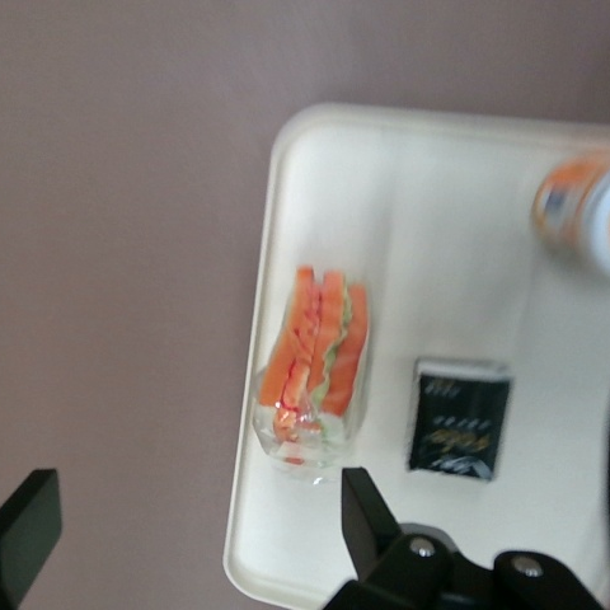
is the black packet at (463, 394) left of the jaws
Format: JSON
=> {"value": false}
what's the forward distance to the black packet at (463, 394) from the fingertips along the approach axis
(Unit: inches) Format: JSON
=> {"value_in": 5.5}
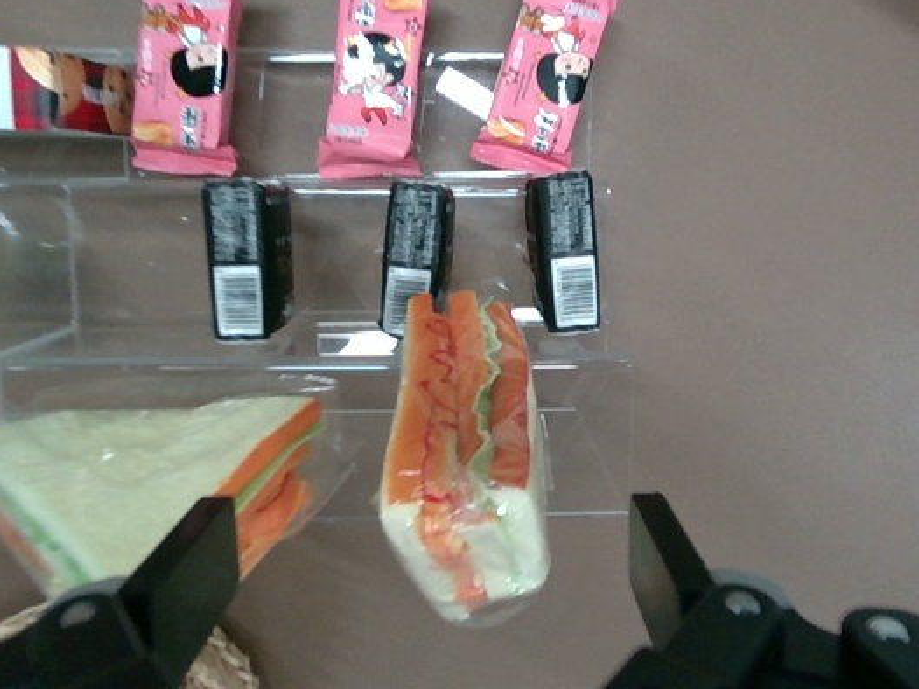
is the black packet at (247, 212) left of the jaws
Format: JSON
=> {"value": true}
what's the forward distance to the sandwich at (464, 462) from the fingertips along the approach axis
(Unit: inches) Format: JSON
=> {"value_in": 2.2}
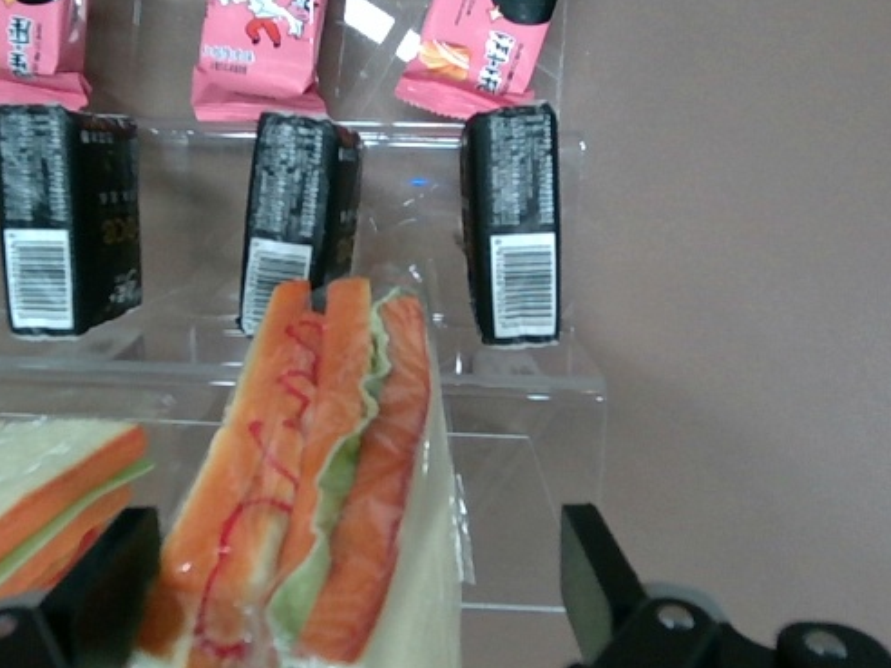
is the black packet at (64, 165) left of the jaws
Format: JSON
=> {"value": true}
what's the forward distance to the black packet at (64, 165) from the fingertips along the approach axis
(Unit: inches) Format: JSON
=> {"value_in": 2.8}
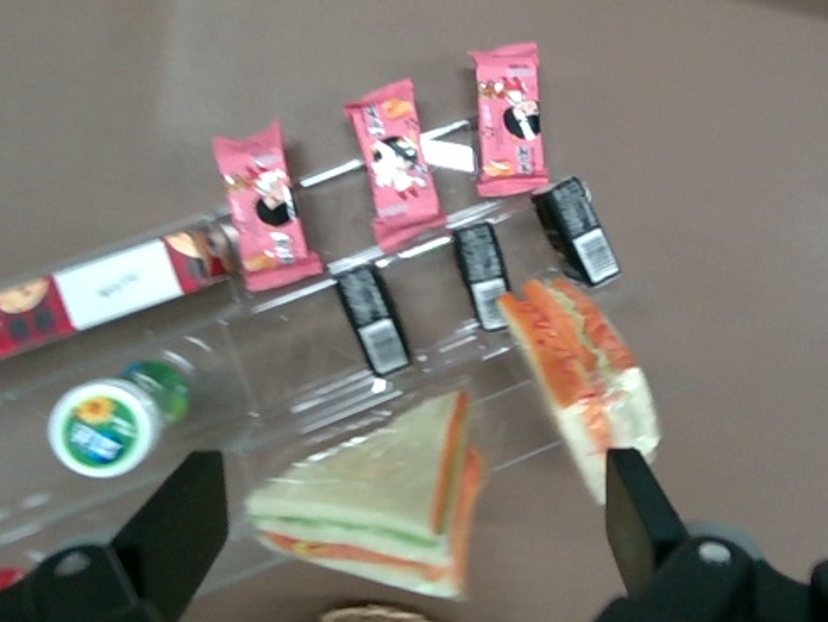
is the sandwich at (378, 509) left of the jaws
Format: JSON
=> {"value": true}
what's the forward distance to the sandwich at (378, 509) from the fingertips along the approach axis
(Unit: inches) Format: JSON
=> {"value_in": 6.5}
